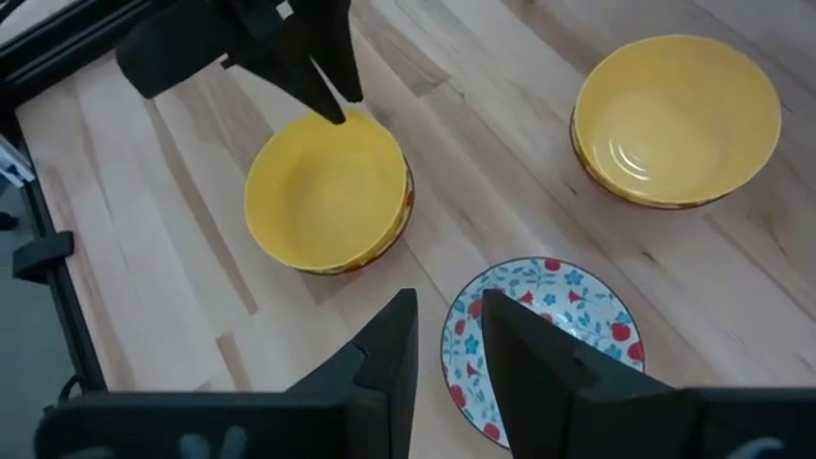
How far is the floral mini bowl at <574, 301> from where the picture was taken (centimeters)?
Approx. 28.3 centimetres.
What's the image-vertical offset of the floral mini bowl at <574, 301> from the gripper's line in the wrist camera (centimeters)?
8.9 centimetres down.
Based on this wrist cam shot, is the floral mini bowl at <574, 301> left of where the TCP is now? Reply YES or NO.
NO.
